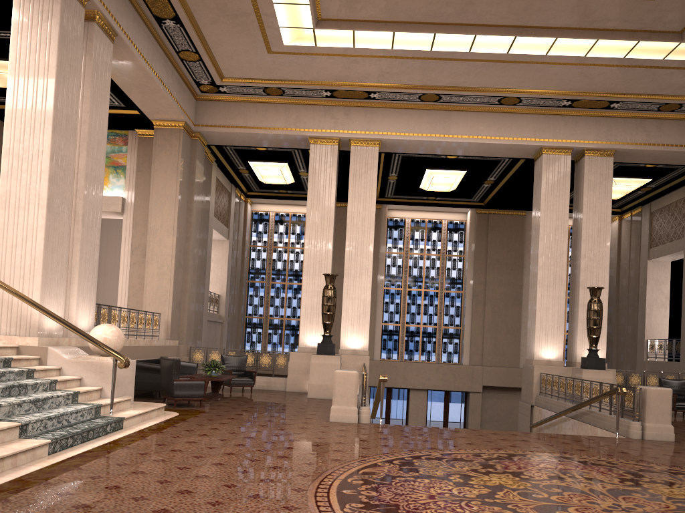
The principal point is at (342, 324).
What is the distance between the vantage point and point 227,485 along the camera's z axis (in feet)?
16.1

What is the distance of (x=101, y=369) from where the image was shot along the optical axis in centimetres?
819

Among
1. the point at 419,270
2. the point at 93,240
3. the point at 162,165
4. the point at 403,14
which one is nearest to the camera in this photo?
the point at 93,240

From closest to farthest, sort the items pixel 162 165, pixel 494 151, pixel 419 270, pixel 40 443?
pixel 40 443
pixel 162 165
pixel 494 151
pixel 419 270

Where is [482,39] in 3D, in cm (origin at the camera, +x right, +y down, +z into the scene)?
(273, -556, 1149)

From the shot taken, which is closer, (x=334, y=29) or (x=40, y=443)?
(x=40, y=443)

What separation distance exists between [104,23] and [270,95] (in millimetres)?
5248

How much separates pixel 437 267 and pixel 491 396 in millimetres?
5113

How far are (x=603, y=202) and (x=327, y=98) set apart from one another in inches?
286

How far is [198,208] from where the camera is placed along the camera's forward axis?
599 inches

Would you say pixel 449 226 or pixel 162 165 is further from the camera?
pixel 449 226

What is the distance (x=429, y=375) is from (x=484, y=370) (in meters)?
1.95

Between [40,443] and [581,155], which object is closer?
[40,443]

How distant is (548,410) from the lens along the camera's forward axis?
1300cm

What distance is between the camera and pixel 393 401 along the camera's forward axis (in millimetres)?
21298

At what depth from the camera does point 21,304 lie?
27.2 ft

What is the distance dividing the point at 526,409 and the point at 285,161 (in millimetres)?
9722

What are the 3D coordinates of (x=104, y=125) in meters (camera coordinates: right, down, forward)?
(-4.03, -3.36, 9.99)

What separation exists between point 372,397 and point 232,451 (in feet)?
50.0

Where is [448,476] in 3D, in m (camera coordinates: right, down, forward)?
(1.03, 1.49, 5.75)

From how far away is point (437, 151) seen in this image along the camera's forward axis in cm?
1534

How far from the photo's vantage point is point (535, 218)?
14.9 meters

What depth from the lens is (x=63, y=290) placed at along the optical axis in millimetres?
8897
